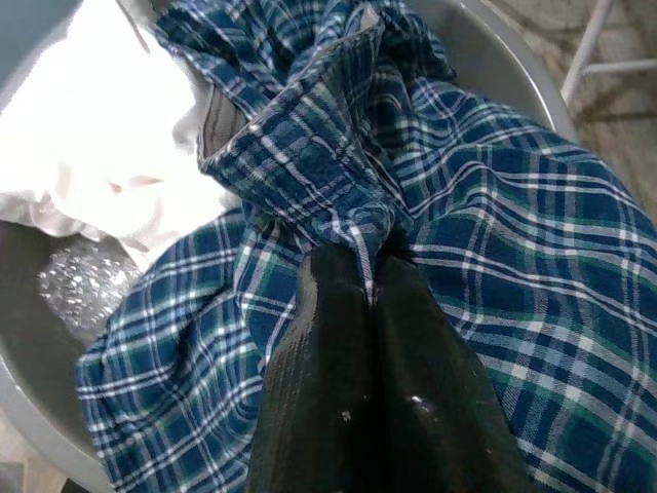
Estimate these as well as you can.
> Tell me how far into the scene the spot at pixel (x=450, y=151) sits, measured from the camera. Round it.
14 cm
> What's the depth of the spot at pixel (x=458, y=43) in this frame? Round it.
24 cm
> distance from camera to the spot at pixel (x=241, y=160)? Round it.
10 cm
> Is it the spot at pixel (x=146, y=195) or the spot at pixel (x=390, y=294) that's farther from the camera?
the spot at pixel (x=146, y=195)
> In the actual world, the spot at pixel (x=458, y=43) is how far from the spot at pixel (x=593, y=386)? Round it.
21 cm
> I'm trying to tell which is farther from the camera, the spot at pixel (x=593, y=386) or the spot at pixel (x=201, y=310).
the spot at pixel (x=201, y=310)
